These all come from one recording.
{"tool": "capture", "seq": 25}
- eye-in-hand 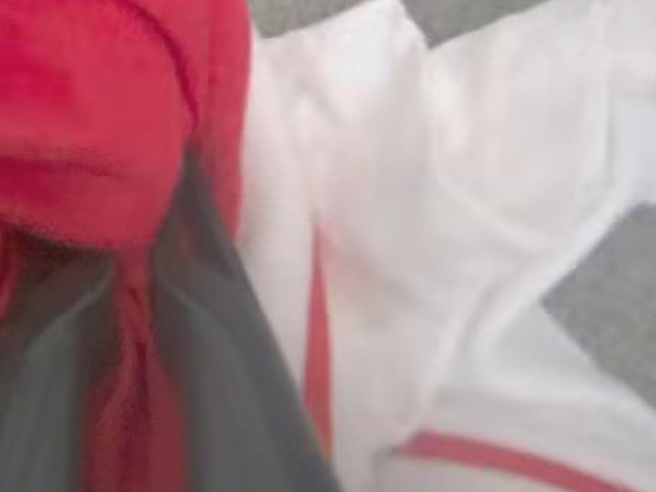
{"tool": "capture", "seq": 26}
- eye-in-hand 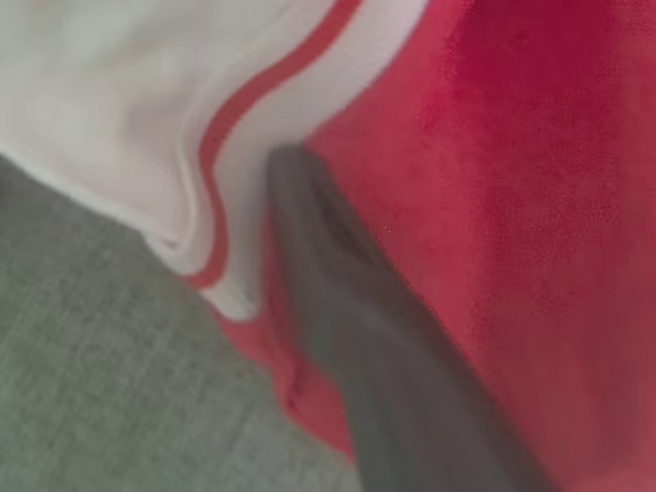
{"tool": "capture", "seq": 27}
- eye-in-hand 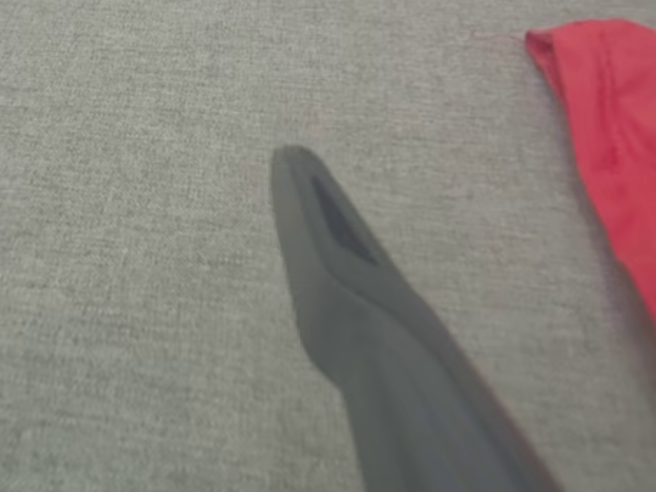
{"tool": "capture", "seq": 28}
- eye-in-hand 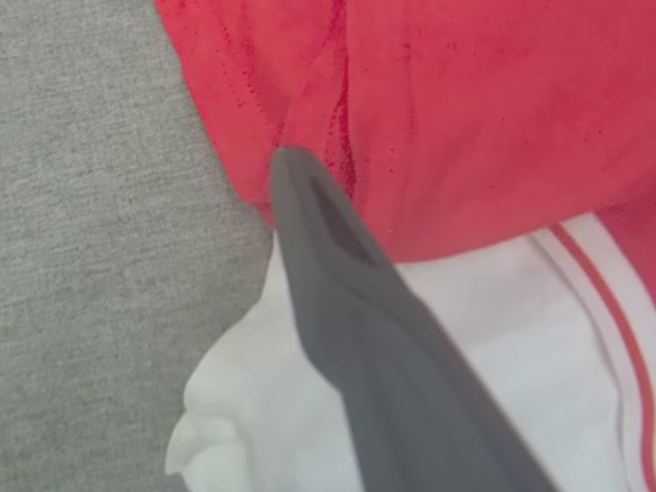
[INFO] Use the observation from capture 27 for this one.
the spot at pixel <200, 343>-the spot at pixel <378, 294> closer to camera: spot at pixel <378, 294>
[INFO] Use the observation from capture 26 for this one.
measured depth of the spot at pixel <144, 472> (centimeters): 10.5
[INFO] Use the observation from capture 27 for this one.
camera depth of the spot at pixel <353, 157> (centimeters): 18.9
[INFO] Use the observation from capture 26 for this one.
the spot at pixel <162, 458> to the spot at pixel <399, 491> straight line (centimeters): 4.5
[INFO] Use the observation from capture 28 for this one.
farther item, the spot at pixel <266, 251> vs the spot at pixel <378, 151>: spot at pixel <266, 251>
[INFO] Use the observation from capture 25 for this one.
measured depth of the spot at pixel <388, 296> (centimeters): 10.3
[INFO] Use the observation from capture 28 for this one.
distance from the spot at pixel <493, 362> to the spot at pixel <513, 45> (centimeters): 8.2
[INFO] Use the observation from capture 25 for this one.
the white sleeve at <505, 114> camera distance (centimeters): 10.9
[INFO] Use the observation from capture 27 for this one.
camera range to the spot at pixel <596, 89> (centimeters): 19.6
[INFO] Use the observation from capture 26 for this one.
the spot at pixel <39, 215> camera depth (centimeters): 9.2
